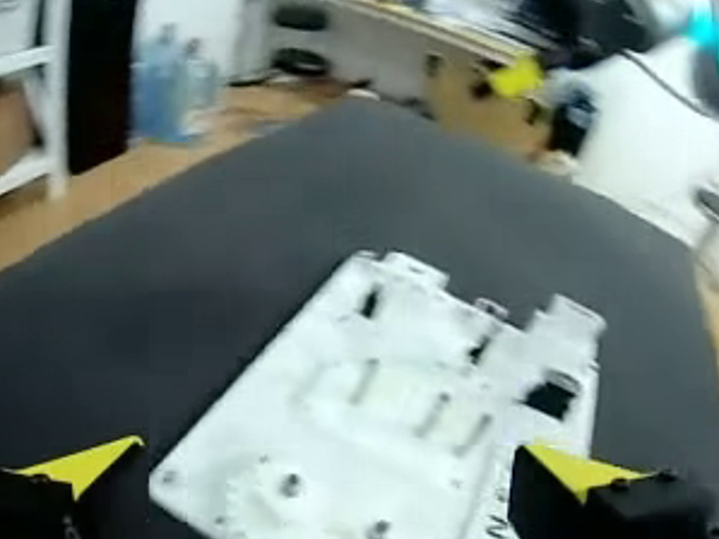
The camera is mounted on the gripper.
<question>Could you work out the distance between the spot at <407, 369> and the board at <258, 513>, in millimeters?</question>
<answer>The direct distance between the spot at <407, 369> and the board at <258, 513> works out to 173 mm.</answer>
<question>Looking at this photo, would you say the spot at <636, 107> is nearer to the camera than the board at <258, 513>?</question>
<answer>No</answer>
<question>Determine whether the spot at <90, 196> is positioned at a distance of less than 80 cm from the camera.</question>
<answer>No</answer>
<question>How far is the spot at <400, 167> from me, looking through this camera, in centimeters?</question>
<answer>The distance from the camera to the spot at <400, 167> is 70.4 cm.</answer>
